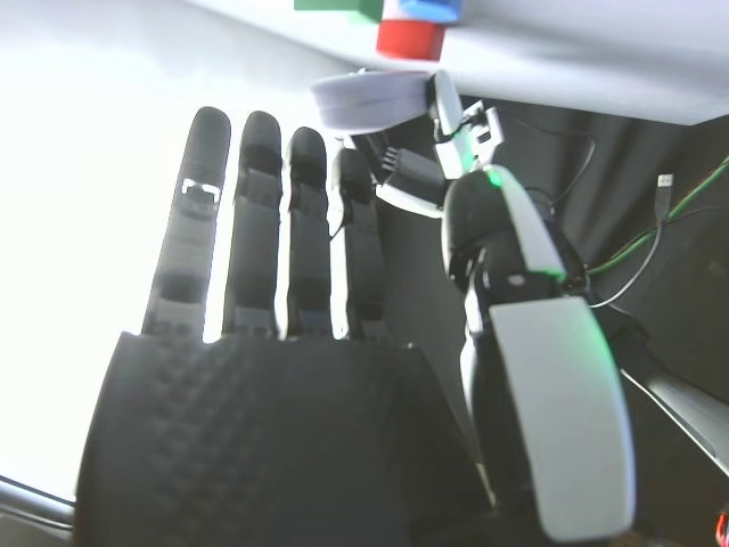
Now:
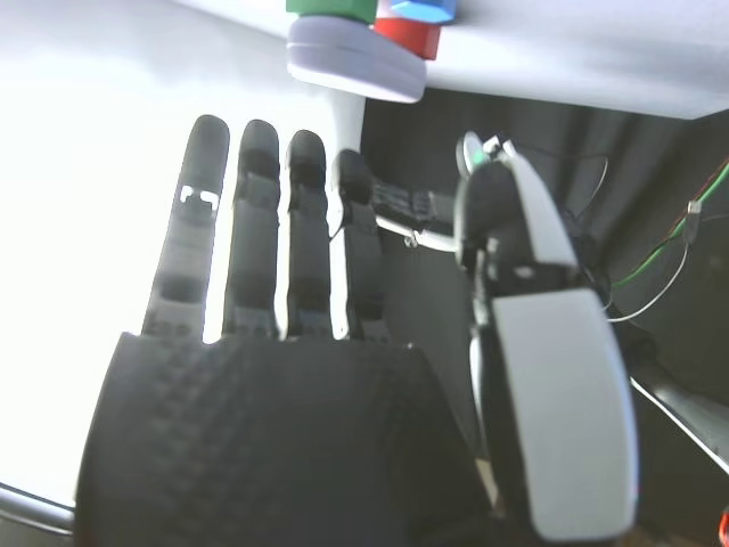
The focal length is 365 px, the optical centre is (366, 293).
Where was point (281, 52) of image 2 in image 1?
[286, 53]
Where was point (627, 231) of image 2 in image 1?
[626, 235]
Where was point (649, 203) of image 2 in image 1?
[648, 207]
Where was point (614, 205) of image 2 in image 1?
[613, 209]
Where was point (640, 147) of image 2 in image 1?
[640, 151]
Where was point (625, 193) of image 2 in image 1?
[625, 196]
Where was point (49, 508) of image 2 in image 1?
[49, 502]
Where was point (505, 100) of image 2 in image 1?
[506, 104]
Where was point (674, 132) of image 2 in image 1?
[674, 137]
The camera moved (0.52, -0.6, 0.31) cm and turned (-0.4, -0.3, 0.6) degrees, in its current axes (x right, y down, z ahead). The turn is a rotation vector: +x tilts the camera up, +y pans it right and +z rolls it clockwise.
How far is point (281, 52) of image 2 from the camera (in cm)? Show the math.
Same point in image 1: (286, 53)
Lens distortion: too large to triangulate
Estimated depth ≈ 54.7 cm
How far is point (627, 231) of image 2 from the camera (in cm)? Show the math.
Same point in image 1: (626, 235)
Lens distortion: too large to triangulate
Estimated depth ≈ 79.7 cm
